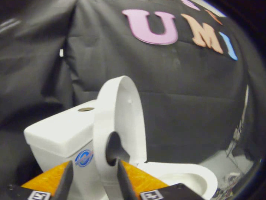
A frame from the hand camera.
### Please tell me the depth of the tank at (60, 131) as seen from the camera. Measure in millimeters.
Roughly 165 millimeters.

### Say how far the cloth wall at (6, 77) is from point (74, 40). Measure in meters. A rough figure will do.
Close to 0.48 meters.

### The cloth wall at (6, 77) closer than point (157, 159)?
yes

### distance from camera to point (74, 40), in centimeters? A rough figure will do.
57 centimeters.

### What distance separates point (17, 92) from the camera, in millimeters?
It's roughly 232 millimeters from the lens.

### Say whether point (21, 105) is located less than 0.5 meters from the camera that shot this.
yes

